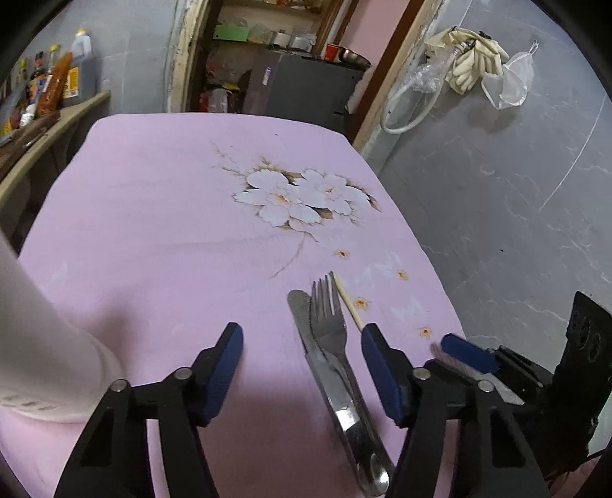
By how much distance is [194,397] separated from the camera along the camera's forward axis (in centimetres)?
6.7

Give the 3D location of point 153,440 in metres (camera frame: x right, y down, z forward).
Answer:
(-0.087, 0.102, 0.089)

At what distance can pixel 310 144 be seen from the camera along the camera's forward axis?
0.354m

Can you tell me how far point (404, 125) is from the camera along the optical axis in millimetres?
731

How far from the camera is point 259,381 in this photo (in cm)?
13.4

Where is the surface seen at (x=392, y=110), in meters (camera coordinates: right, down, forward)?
(0.334, -0.583, 0.687)

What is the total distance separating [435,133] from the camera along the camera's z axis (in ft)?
2.072

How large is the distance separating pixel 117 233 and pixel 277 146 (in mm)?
257

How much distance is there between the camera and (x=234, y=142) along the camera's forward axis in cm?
29.7

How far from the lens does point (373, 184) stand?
33.9cm

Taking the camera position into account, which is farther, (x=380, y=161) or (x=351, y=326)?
(x=380, y=161)

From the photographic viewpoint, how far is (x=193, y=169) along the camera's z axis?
23.7 cm

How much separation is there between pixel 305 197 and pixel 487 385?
0.821 feet

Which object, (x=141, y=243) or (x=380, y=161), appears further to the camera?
(x=380, y=161)

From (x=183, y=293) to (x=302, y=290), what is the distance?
0.298ft

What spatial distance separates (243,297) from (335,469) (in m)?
0.137

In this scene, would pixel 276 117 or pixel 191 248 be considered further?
pixel 276 117
